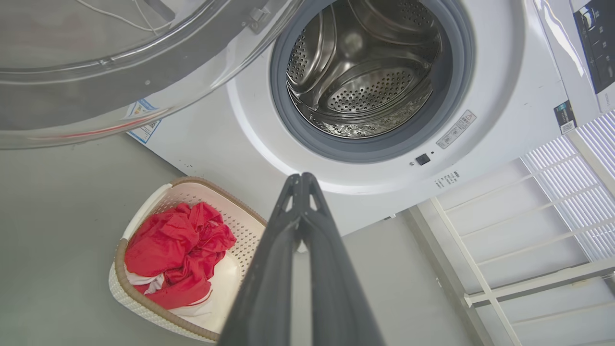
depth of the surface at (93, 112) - 245 millimeters.
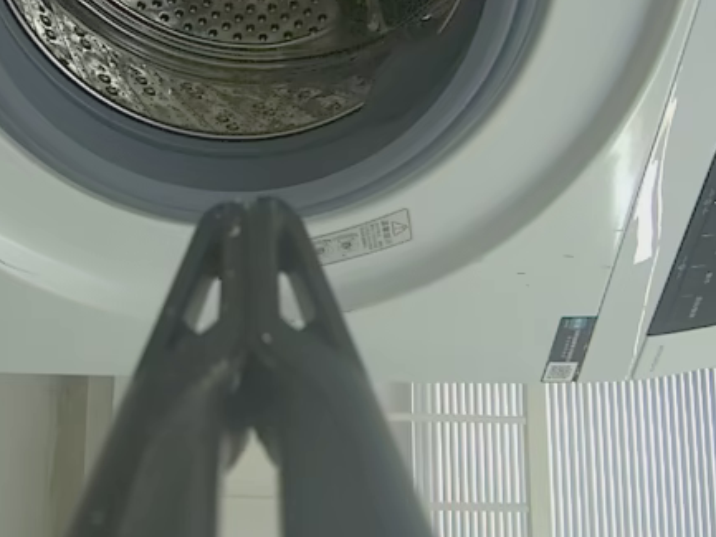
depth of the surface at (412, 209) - 526 millimeters.
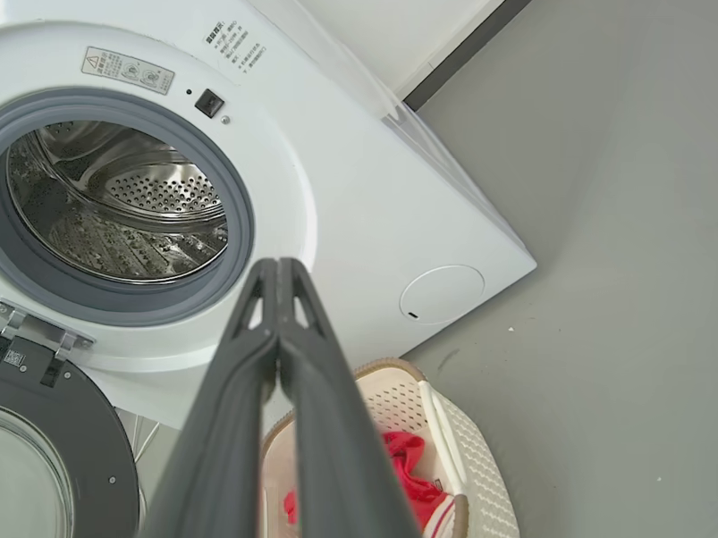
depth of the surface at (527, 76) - 868 millimeters.
